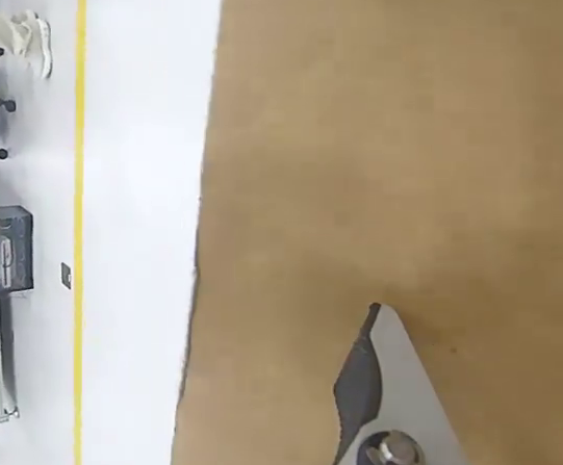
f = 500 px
<question>What depth would a depth sensor at the camera report for the point at (133, 120)?</question>
<answer>Its depth is about 1.67 m.</answer>
<question>The point at (84, 402) vs the point at (375, 131): how much deeper into the scene is the first?</question>
<answer>2.05 m.</answer>
<question>What is the depth value of the point at (519, 100)?</question>
<answer>About 0.11 m from the camera.</answer>
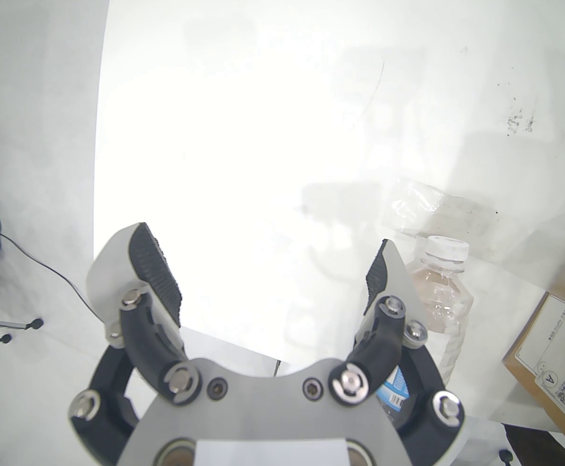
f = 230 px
<question>What depth would a depth sensor at the camera report for the point at (388, 64)?</question>
<answer>Its depth is about 0.19 m.</answer>
<question>The point at (80, 78) vs the point at (496, 290): how much deeper into the scene is the first?</question>
<answer>0.62 m.</answer>
<question>What is the depth value of the point at (338, 11)?</question>
<answer>About 0.18 m from the camera.</answer>
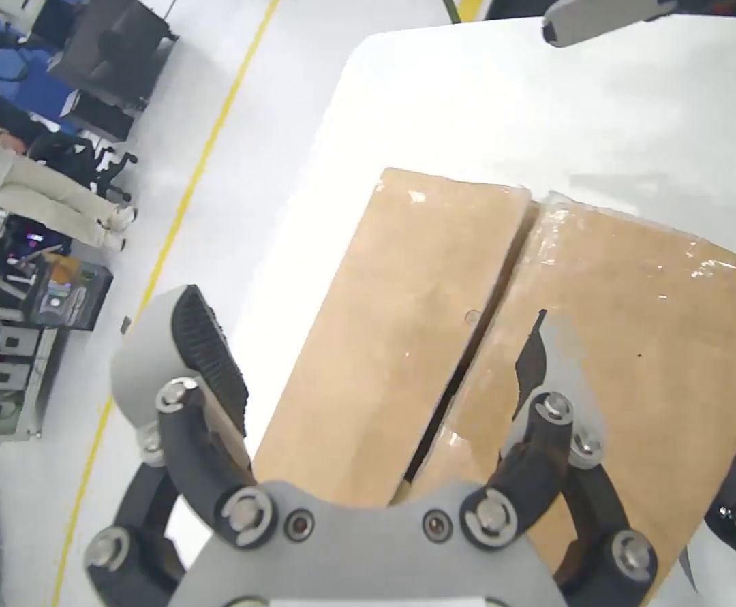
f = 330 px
<question>What depth would a depth sensor at the camera report for the point at (378, 302)?</question>
<answer>Its depth is about 0.23 m.</answer>
<question>The point at (344, 169) vs the point at (557, 459): how much deeper into the scene is the first?</question>
<answer>0.42 m.</answer>
<question>What is the depth value of the point at (724, 326)?</question>
<answer>About 0.13 m from the camera.</answer>
